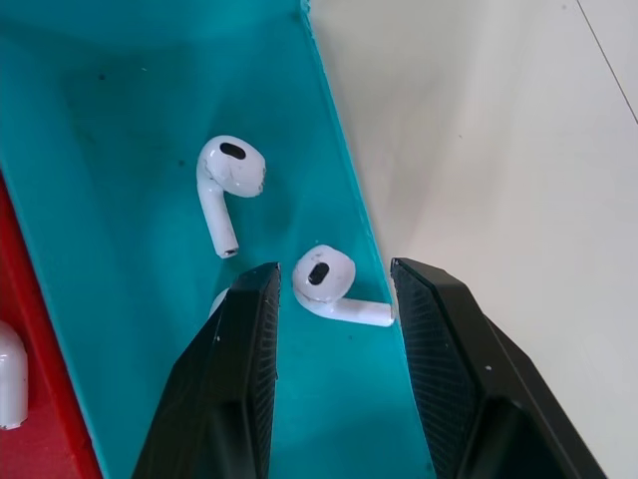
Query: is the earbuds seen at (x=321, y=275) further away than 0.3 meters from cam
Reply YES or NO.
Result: NO
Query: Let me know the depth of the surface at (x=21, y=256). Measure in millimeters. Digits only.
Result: 108
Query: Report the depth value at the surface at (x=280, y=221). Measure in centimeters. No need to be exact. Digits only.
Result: 15
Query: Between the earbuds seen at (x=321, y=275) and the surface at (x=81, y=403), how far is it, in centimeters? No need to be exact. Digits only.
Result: 8
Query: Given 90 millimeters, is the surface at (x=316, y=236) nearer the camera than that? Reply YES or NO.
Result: NO
